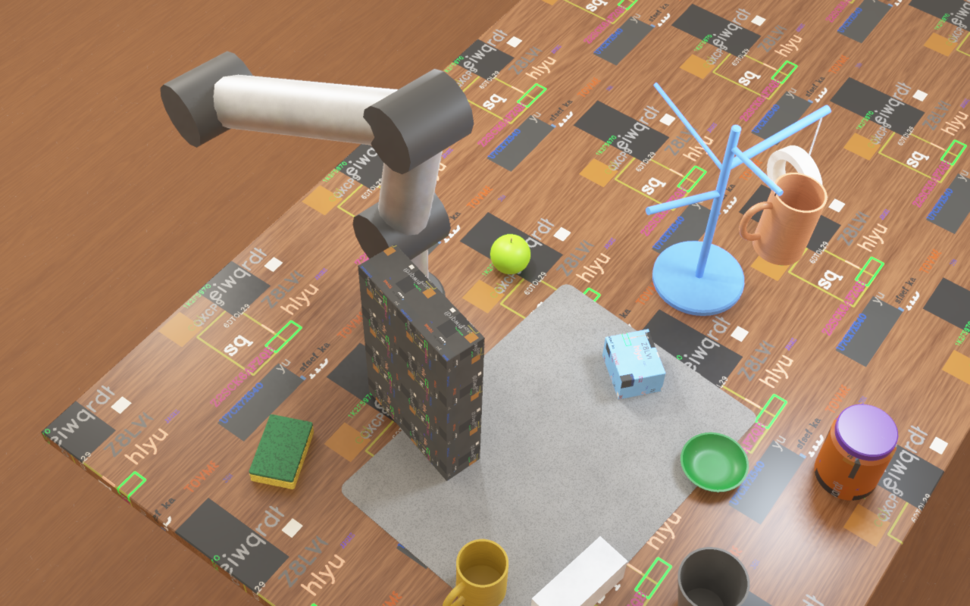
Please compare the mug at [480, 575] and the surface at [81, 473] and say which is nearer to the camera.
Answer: mug at [480, 575]
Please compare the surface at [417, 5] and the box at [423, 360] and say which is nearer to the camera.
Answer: box at [423, 360]
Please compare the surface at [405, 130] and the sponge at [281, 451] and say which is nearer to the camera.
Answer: surface at [405, 130]
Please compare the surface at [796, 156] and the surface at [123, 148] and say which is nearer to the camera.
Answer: surface at [796, 156]
